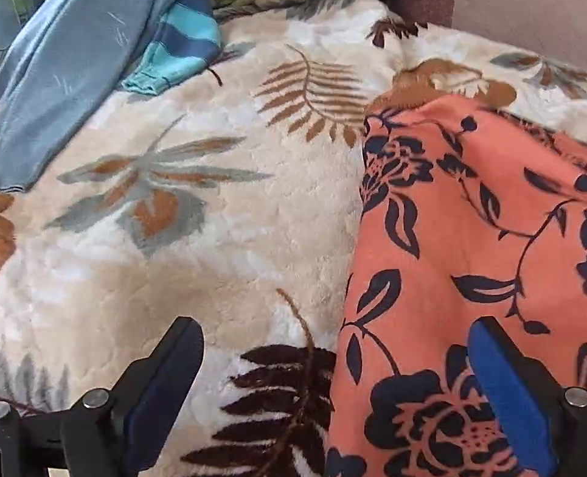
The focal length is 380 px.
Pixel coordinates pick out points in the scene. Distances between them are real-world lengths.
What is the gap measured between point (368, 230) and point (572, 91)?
0.42 meters

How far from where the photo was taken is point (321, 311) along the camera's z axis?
0.634ft

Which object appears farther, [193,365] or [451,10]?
[451,10]

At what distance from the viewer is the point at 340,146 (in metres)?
0.28

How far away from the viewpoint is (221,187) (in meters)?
0.25

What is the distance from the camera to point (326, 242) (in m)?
0.23

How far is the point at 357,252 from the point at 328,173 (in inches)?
4.28

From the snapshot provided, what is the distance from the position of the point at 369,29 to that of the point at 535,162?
293 millimetres

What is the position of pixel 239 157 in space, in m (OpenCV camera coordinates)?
(-0.041, -0.060, 0.271)

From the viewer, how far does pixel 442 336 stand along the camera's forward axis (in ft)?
0.43

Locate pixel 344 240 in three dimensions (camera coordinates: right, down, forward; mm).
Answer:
(31, 1, 226)

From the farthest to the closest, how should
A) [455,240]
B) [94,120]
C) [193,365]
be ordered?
1. [94,120]
2. [455,240]
3. [193,365]

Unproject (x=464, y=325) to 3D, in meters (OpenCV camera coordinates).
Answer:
(0.067, 0.035, 0.135)

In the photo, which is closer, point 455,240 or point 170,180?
point 455,240

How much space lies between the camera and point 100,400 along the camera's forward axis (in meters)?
0.07

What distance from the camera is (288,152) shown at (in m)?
0.28

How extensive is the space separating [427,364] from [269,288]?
3.99 inches

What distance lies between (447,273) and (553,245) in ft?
0.21

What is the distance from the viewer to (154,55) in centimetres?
37.0

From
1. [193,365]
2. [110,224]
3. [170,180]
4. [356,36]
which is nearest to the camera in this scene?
[193,365]

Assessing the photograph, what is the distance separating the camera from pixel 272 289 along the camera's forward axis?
0.20 m

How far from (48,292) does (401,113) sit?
0.824ft

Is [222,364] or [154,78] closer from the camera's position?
[222,364]
